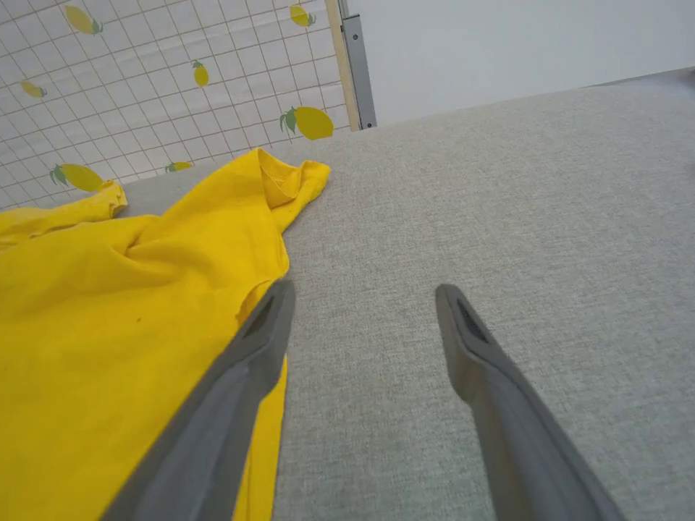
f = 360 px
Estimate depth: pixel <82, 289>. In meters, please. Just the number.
0.199
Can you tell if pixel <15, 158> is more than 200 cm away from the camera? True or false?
False.
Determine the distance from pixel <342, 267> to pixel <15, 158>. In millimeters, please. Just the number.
1025
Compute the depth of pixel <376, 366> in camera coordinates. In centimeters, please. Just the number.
14.1
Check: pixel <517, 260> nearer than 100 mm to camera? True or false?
False.
